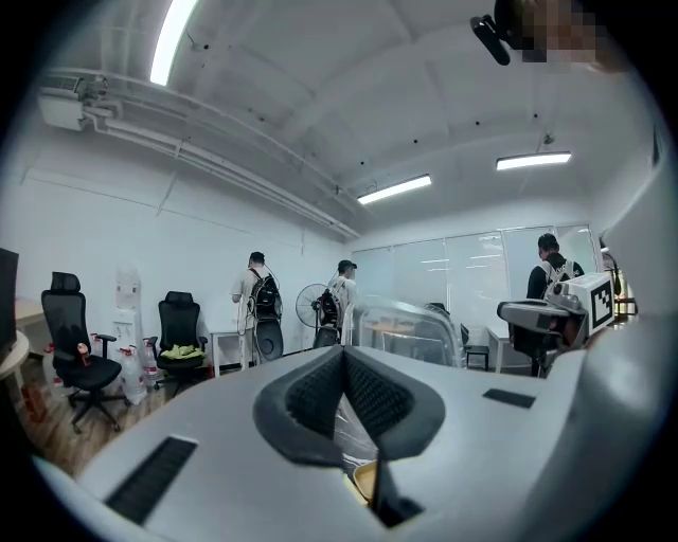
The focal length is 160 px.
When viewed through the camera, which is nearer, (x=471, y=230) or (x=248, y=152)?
(x=248, y=152)

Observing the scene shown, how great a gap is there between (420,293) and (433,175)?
234.9cm

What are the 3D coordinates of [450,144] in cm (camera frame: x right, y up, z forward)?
(168.5, 192.7, 175.3)

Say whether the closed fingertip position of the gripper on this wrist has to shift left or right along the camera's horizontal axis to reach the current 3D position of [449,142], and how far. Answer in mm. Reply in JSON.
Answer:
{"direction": "right", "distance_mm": 1674}

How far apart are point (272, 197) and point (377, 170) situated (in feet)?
5.98

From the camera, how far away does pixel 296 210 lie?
258.4 centimetres

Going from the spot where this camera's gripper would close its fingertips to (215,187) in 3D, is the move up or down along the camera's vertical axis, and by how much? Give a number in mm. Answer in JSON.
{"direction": "up", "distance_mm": 1279}

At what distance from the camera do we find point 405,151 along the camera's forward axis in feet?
7.23

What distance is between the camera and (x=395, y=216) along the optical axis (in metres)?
3.37

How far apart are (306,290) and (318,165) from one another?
2414 millimetres

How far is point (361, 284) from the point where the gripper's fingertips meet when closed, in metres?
3.53

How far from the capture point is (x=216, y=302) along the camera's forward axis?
1.83 m

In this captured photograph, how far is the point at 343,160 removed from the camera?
8.692ft

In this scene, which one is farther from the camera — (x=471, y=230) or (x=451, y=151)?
(x=471, y=230)

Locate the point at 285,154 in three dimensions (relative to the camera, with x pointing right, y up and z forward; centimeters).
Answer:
(-92.1, 199.2, 228.3)

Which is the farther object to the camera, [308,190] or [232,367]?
[308,190]

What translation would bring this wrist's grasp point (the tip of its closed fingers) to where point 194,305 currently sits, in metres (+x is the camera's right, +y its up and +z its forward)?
(-1.769, -0.366, 1.412)

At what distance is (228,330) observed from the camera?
152.9 centimetres

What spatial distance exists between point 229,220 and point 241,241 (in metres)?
0.36

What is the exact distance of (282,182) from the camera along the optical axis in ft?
8.46

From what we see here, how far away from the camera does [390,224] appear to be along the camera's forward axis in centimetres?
342.3

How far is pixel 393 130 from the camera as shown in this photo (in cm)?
193.9

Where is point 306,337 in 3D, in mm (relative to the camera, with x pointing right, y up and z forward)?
(-657, -1320, 3008)

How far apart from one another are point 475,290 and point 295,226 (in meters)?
3.52

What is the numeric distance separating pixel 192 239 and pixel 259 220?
107.2 cm
